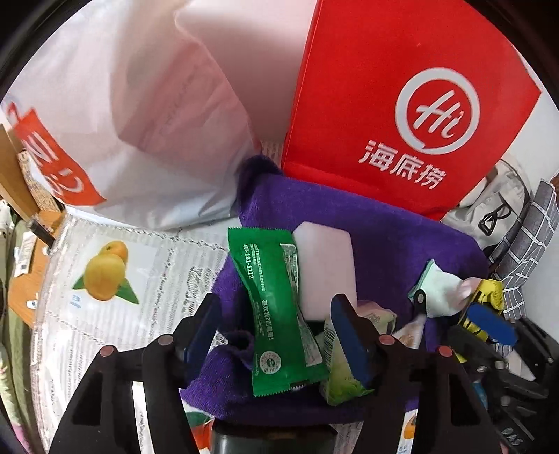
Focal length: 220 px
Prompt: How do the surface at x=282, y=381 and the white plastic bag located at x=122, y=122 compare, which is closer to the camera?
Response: It looks like the white plastic bag located at x=122, y=122 is nearer.

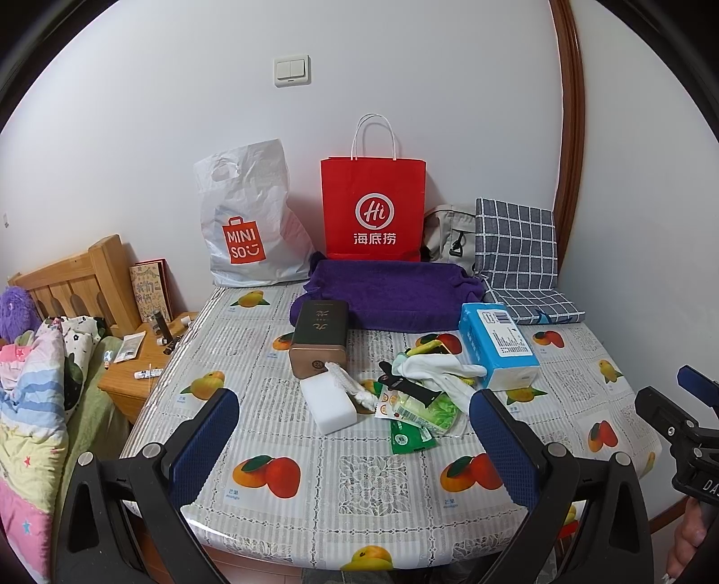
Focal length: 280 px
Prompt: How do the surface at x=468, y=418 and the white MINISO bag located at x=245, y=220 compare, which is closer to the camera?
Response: It looks like the surface at x=468, y=418 is nearer.

